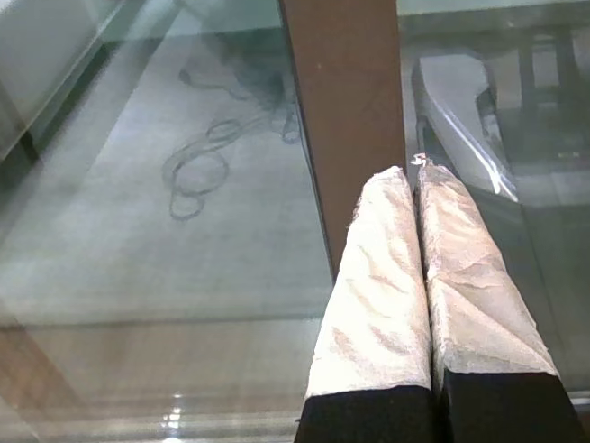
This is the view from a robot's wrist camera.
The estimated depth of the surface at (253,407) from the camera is 997 millimeters.
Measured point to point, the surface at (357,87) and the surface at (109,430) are 980 millimeters apart.
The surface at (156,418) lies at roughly 1063 millimeters from the camera.
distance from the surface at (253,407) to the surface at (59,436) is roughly 447 millimeters
